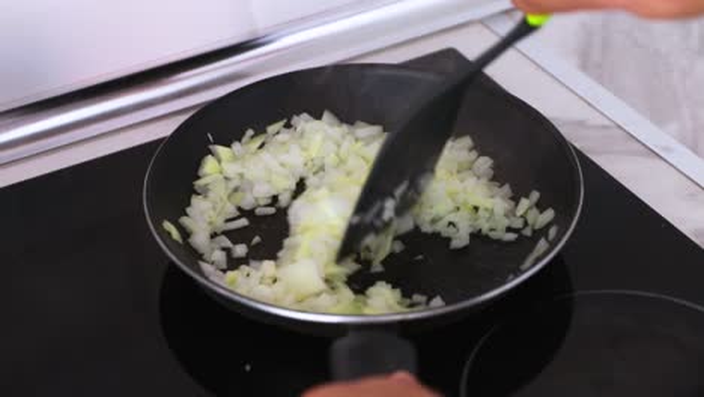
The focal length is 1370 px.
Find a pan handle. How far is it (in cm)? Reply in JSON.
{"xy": [370, 354], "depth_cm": 72.0}
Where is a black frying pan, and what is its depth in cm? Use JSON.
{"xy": [440, 263], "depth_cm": 85.6}
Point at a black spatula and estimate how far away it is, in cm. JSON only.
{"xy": [418, 148], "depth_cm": 79.5}
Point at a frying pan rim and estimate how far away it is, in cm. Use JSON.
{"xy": [390, 316], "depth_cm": 73.5}
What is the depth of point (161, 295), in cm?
84.2
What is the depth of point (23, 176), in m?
0.956
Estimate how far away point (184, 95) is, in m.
1.006
